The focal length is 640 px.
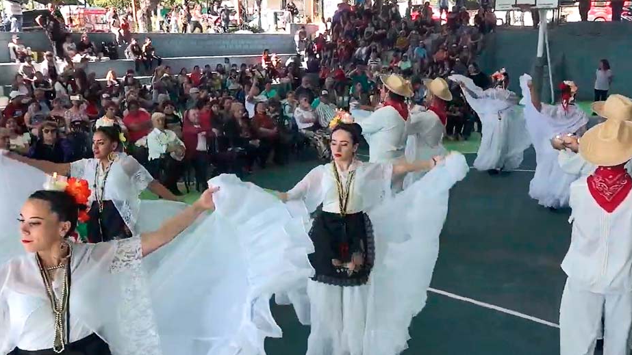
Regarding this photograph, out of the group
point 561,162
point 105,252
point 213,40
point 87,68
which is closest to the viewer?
point 105,252

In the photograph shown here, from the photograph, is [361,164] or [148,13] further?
[148,13]

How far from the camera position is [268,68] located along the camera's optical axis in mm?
17855

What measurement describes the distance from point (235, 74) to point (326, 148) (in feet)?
18.6

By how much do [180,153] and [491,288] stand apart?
17.1 ft

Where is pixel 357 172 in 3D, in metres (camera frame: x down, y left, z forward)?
(-0.03, -0.27, 4.09)

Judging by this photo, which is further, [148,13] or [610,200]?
[148,13]

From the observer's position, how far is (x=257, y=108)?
1137 centimetres

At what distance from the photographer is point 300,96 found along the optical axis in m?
12.3

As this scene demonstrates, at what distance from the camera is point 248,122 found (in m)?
10.8

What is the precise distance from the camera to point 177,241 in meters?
3.59

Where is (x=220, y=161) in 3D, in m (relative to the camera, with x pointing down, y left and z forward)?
(-0.26, 1.50, 10.04)

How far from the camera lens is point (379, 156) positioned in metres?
6.45

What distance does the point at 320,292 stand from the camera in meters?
4.17

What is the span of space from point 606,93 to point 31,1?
19487mm

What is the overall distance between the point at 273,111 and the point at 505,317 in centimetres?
733

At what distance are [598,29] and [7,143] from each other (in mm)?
17740

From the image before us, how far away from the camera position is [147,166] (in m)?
9.18

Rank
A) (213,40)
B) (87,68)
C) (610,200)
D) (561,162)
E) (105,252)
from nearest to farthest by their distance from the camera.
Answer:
1. (105,252)
2. (610,200)
3. (561,162)
4. (87,68)
5. (213,40)

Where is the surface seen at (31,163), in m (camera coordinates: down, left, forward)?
(-0.10, 1.92, 4.29)

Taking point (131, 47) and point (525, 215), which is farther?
point (131, 47)

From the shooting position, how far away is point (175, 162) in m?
9.20

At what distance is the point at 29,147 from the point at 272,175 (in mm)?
3685
